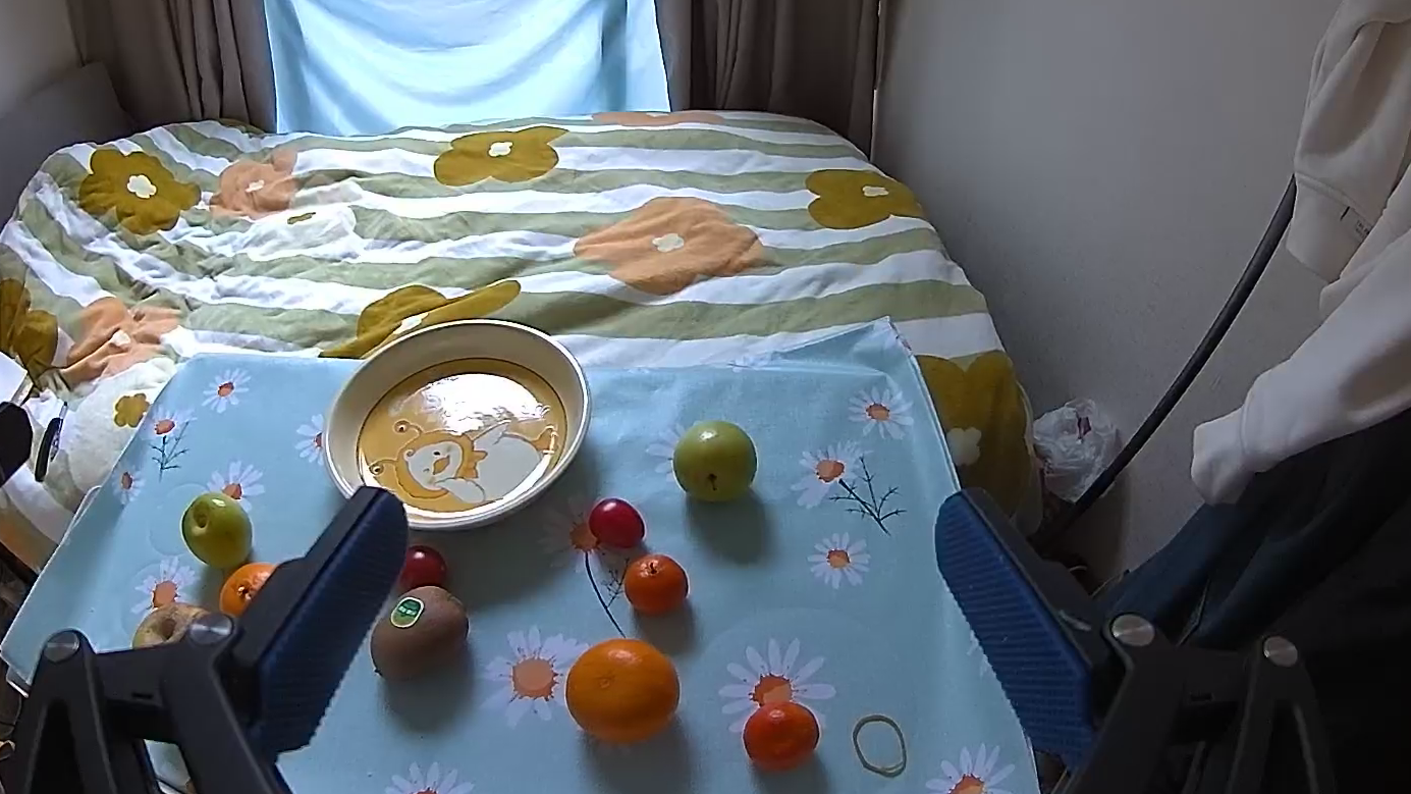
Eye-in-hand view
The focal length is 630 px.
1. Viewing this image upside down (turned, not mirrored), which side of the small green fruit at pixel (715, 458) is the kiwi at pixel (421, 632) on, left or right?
Right.
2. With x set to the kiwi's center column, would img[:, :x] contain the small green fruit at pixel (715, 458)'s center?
No.
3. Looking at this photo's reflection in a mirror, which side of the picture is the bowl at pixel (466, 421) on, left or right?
Right.
